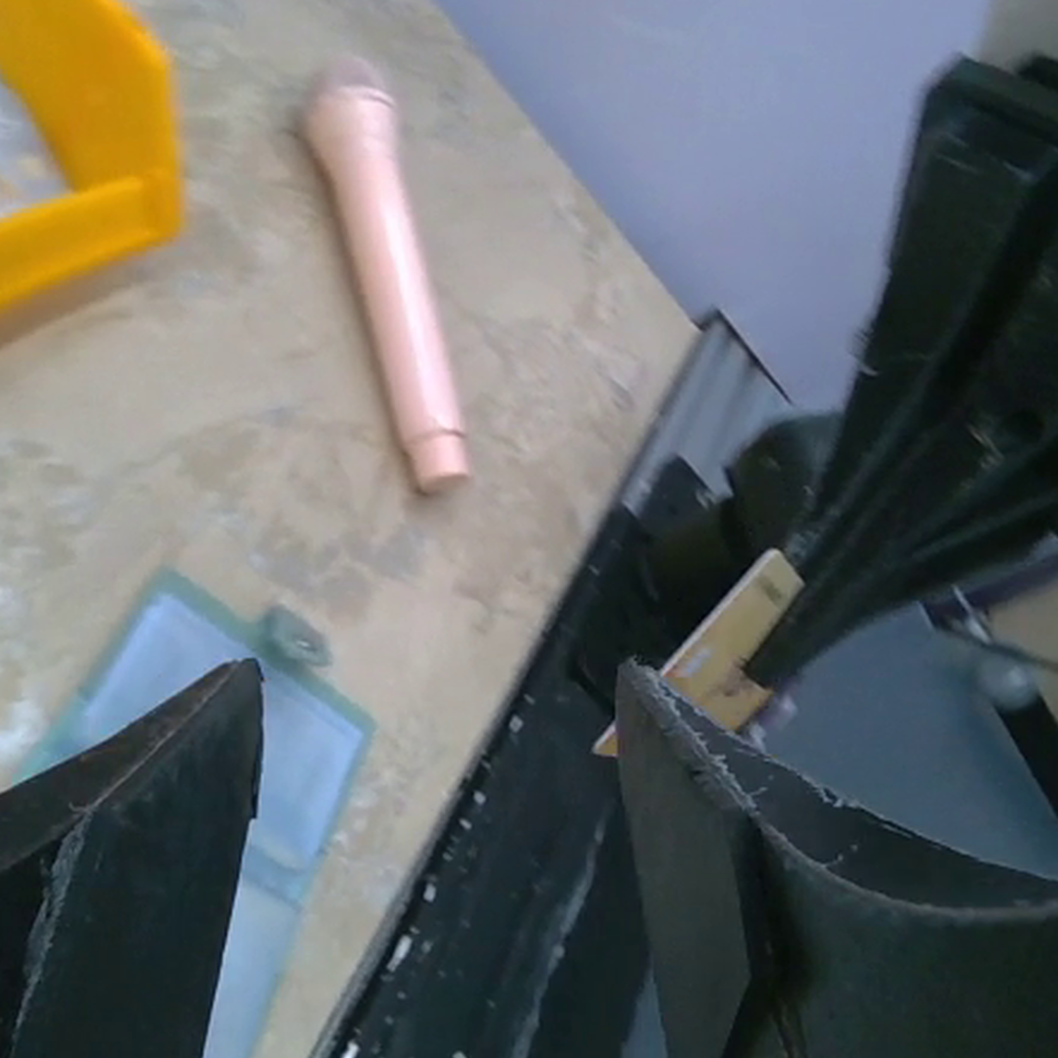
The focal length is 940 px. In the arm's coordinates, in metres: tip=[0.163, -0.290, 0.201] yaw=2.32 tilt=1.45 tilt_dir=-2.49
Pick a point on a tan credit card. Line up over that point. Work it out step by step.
Tan credit card: at (707, 661)
Spot straight below the gripper: (57, 890)
Gap right in the picture ≈ 0.082 m
Gap up in the picture ≈ 0.031 m
Picture right, in the arm's axes = (cos(yaw), sin(yaw)) = (cos(2.32), sin(2.32)) = (-0.681, 0.732)
Picture up, in the arm's axes = (-sin(yaw), cos(yaw)) = (-0.732, -0.681)
Move = gap right × picture right + gap up × picture up = 0.082 × (-0.681, 0.732) + 0.031 × (-0.732, -0.681) = (-0.079, 0.039) m
Goal = tip + move = (0.163, -0.290) + (-0.079, 0.039) = (0.084, -0.251) m
Length of the move = √((-0.079)² + 0.039²) = 0.088 m
Lined up to begin with (within 0.02 m)? 0.088 ≥ 0.02, so no
